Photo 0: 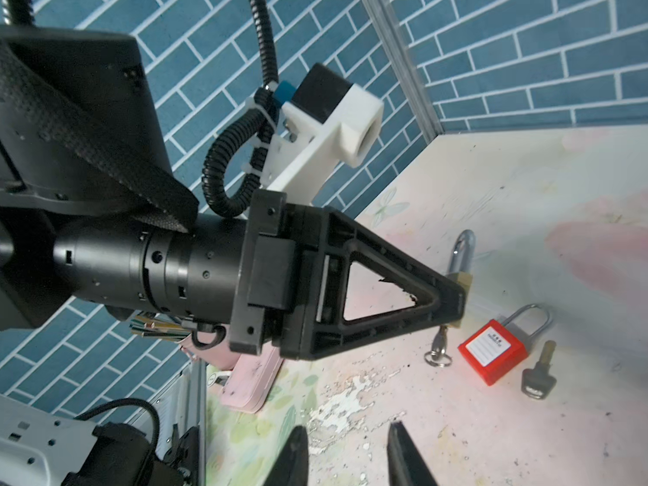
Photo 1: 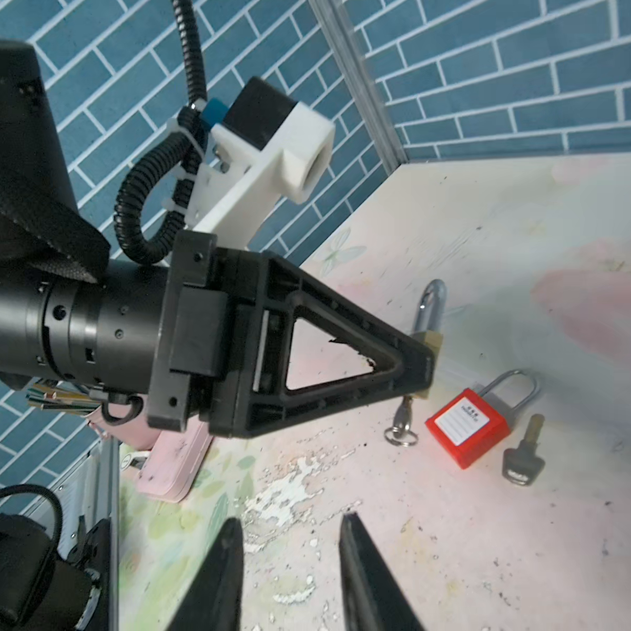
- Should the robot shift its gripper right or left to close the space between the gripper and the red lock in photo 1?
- right
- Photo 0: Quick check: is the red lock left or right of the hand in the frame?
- right
